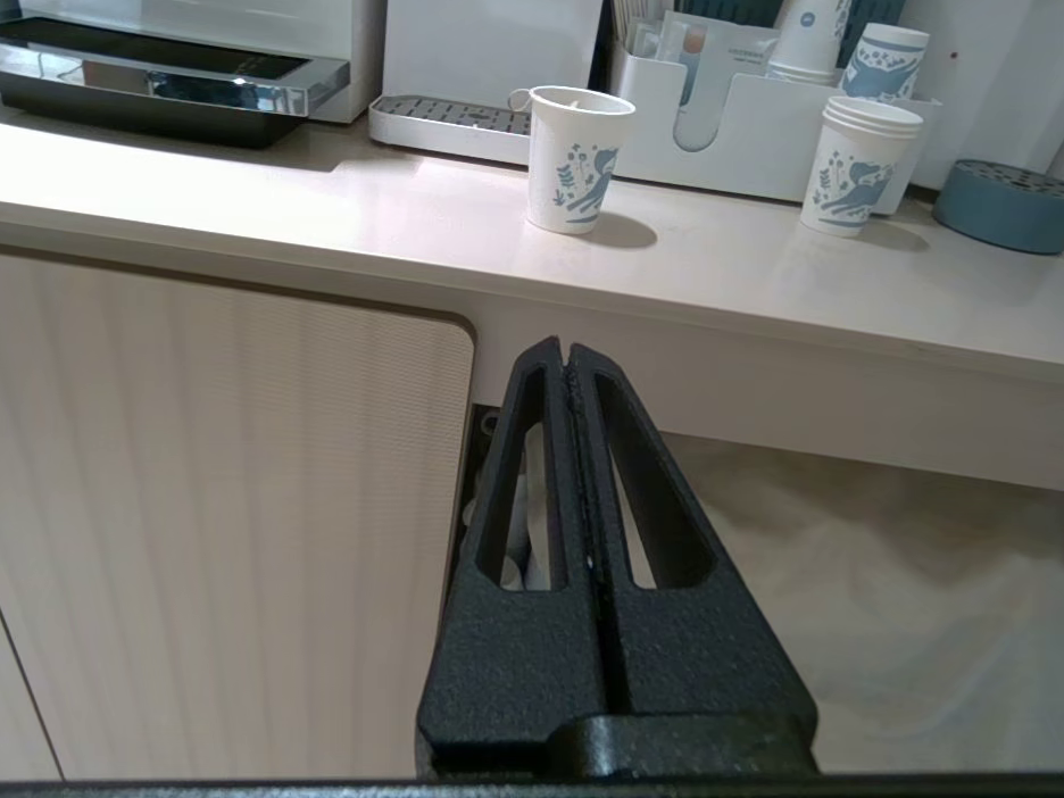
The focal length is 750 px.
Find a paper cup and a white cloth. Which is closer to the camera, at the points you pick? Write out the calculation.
Paper cup: pixel (881, 72), depth ≈ 63.1 cm
White cloth: pixel (962, 595), depth ≈ 74.1 cm
Compare the depths: 63.1 < 74.1
Answer: paper cup
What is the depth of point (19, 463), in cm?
57.1
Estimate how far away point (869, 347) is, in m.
0.480
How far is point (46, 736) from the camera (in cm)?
79.6
